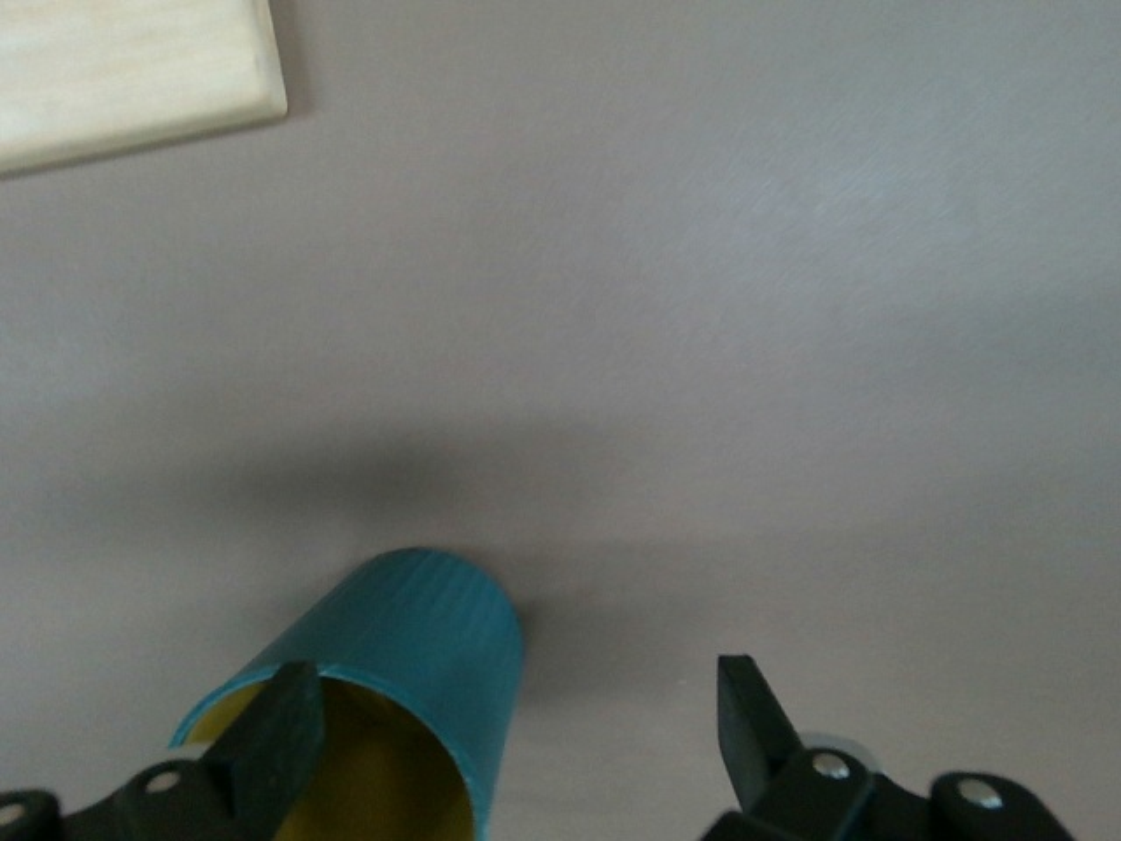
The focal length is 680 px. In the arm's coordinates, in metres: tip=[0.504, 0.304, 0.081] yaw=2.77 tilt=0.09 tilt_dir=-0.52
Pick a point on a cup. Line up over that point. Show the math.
Cup: at (430, 652)
Going straight down, the gripper lands at: (550, 572)
Gap right in the image: about -0.026 m
Gap up in the image: about -0.002 m
Image right, in the arm's axes = (cos(yaw), sin(yaw)) = (cos(2.77), sin(2.77)) = (-0.932, 0.363)
Image up, in the arm's axes = (-sin(yaw), cos(yaw)) = (-0.363, -0.932)
Move = gap right * image right + gap up * image up = -0.026 * (-0.932, 0.363) + (-0.002) * (-0.363, -0.932) = (0.025, -0.008) m
Goal = tip + move = (0.504, 0.304) + (0.025, -0.008) = (0.529, 0.296) m
Distance to move = sqrt(0.025^2 + (-0.008)^2) = 0.026 m
Lined up already (within 0.02 m)? 0.026 >= 0.02, so no
